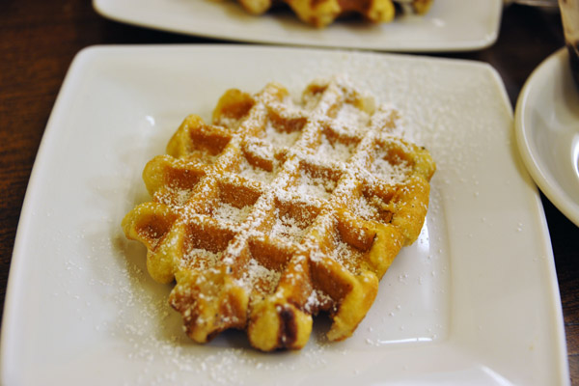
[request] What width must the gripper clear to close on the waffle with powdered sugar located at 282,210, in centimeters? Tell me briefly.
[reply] Around 12 centimeters across.
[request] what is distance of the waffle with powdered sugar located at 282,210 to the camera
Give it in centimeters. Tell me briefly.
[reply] Roughly 29 centimeters.
